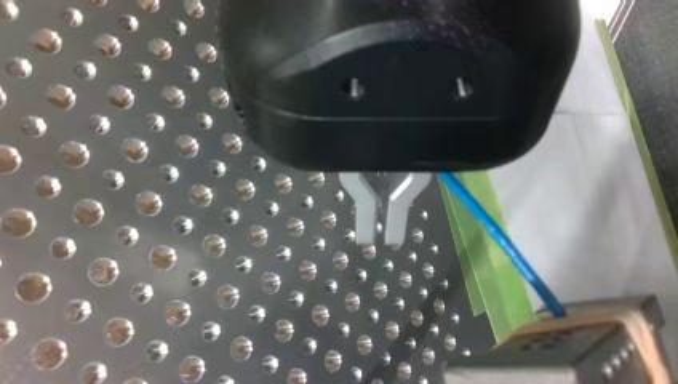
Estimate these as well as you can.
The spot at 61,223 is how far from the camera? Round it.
15 cm

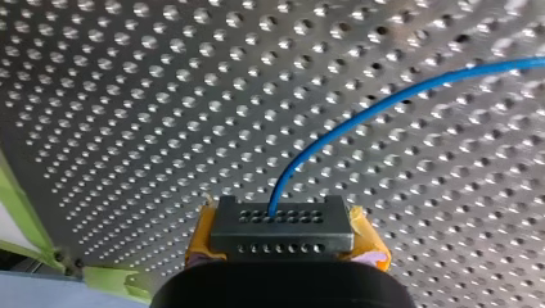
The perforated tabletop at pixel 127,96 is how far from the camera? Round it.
28 cm

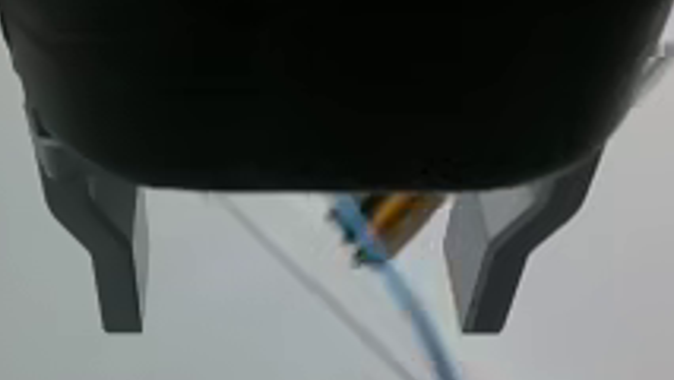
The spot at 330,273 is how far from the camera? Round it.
119 cm

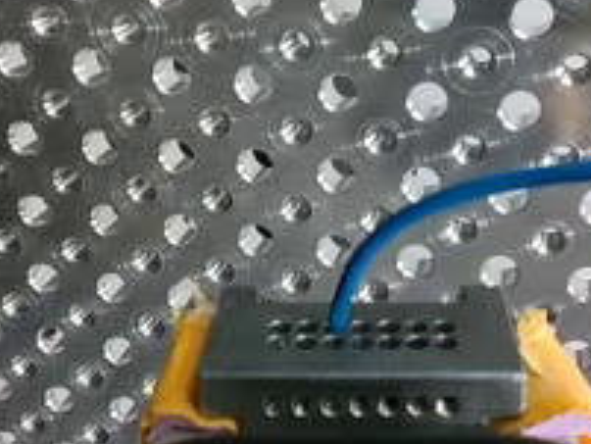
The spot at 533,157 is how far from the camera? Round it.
19 cm

